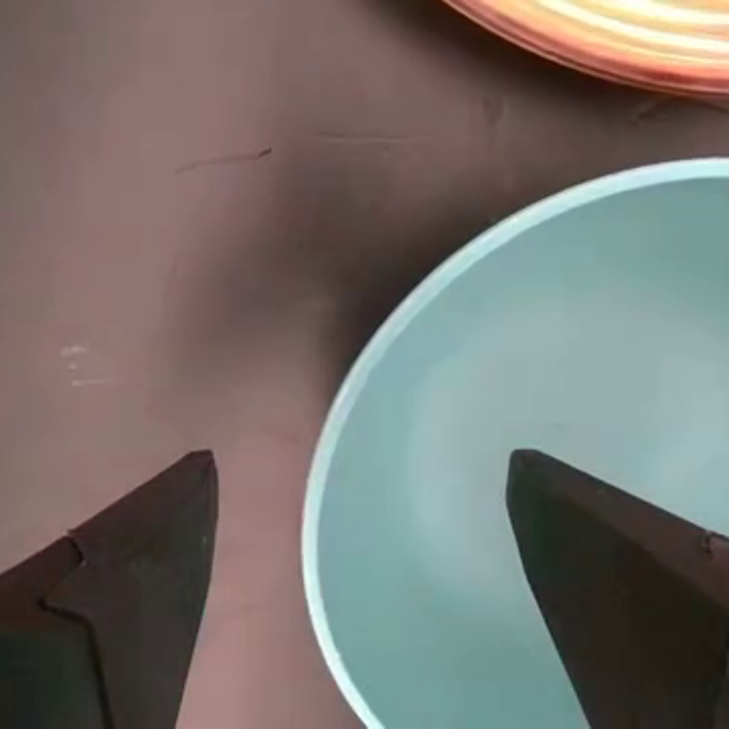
Which way and how far, horizontally and vertically, to line the fingers up with the bowl at (683, 331) (centimeters)? Positive means right and up. [9.8, 0.2]
